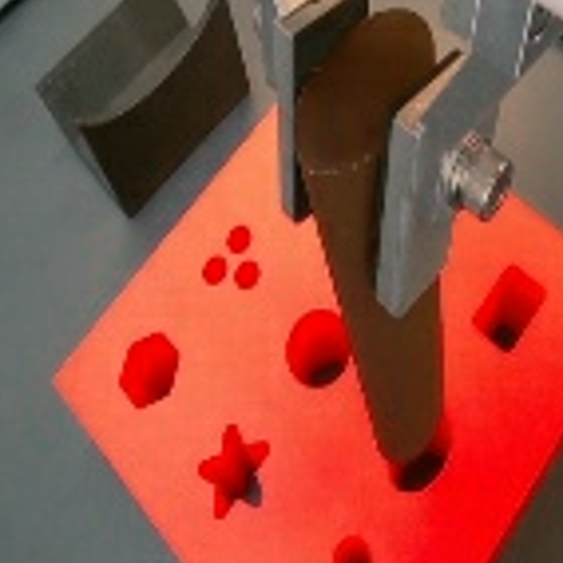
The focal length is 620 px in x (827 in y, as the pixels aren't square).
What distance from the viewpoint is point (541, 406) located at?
0.293 m

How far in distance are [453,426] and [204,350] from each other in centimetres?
13.8

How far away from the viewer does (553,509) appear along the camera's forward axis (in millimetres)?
318

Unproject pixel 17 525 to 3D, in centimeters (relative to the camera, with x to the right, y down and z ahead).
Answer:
(-16.2, 11.3, 38.3)

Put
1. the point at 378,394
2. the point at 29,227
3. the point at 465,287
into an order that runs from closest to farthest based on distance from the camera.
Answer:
the point at 378,394
the point at 465,287
the point at 29,227

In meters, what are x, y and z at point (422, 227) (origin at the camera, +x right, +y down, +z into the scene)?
(0.028, -0.008, 0.122)

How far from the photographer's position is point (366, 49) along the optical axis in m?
0.136

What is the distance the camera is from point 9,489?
394 millimetres

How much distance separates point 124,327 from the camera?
363 mm

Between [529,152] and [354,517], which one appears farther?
[529,152]

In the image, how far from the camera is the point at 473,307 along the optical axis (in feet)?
1.054

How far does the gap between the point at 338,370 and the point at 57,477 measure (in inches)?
7.20

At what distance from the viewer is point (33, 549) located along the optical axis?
1.228 ft

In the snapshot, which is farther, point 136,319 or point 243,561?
point 136,319

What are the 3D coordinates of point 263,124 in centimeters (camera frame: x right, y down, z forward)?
(-1.1, -7.3, 40.1)

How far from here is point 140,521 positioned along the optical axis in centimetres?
36.7

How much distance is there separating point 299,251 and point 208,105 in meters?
0.149

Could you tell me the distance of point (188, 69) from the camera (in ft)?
1.434

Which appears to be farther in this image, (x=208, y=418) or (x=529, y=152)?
(x=529, y=152)

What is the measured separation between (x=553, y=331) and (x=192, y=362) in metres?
0.191

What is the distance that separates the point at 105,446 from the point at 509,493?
0.685ft

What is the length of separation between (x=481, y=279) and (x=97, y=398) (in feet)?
0.707

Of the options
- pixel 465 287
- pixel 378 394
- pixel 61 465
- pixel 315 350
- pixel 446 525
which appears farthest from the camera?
pixel 61 465
